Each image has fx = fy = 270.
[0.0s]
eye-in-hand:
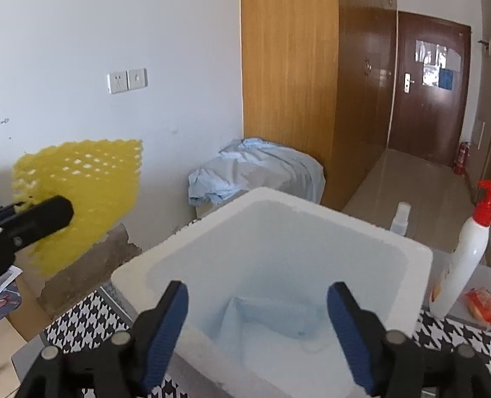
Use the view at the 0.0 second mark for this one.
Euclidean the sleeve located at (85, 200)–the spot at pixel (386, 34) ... 289.5cm.
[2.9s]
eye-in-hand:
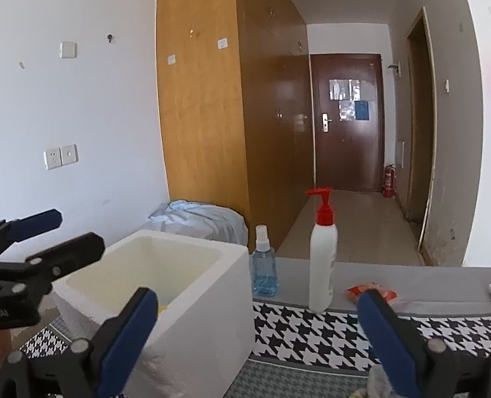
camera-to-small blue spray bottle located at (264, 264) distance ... 43.7cm.
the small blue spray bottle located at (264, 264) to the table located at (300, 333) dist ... 13.4cm.
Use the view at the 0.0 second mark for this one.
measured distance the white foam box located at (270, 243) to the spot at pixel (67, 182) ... 18.8cm.
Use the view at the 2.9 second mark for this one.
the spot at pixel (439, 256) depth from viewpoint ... 139.9cm.
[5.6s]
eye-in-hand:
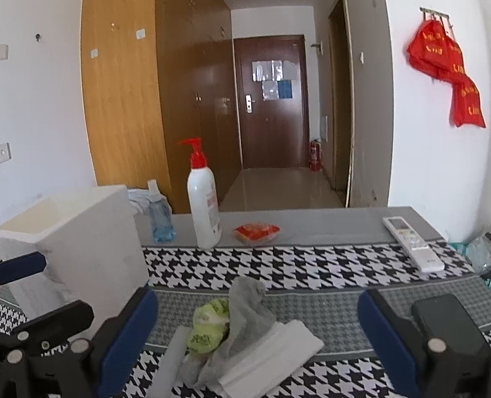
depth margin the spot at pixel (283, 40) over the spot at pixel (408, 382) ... 323.3cm.
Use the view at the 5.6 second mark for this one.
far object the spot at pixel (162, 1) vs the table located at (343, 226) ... The spot at pixel (162, 1).
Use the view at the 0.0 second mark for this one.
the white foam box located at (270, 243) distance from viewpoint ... 25.4cm.
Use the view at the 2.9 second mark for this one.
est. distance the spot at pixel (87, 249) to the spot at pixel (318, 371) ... 30.0cm.
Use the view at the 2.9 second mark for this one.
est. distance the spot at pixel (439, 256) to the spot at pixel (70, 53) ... 246.3cm.
